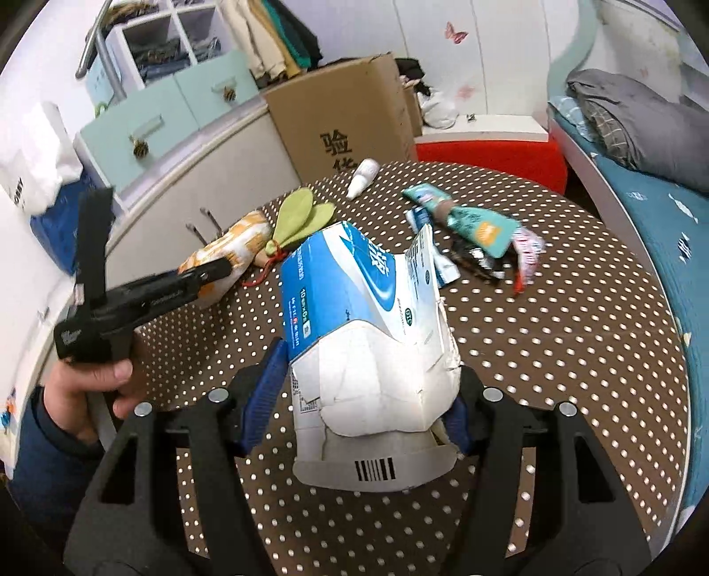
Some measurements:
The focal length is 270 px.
The camera depth at point x=569, y=307 is 15.1 centimeters.
From the torn blue carton @ x=354, y=310 to point x=312, y=499 it is 12.5 centimeters.
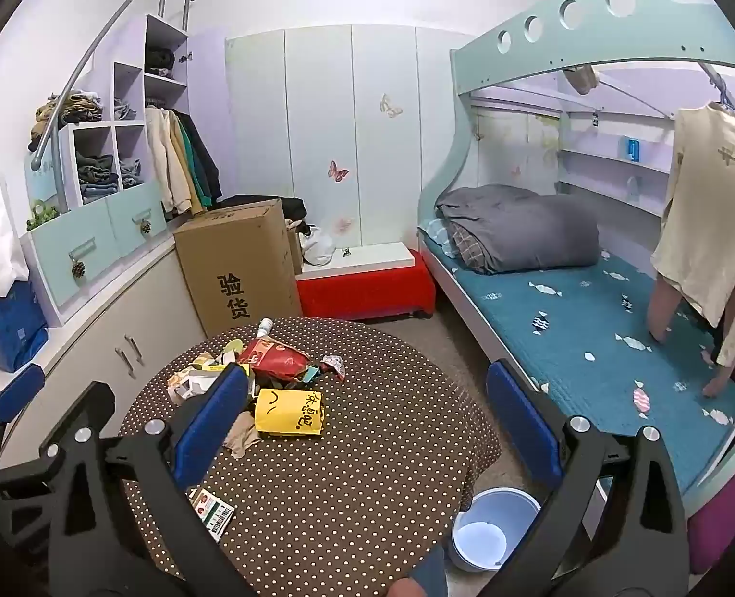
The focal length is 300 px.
The camera depth at the bed @ x=582, y=320 is 95.7 centimeters.
From point x=408, y=436 to the bed @ x=582, y=320 it is 100.3 centimeters.
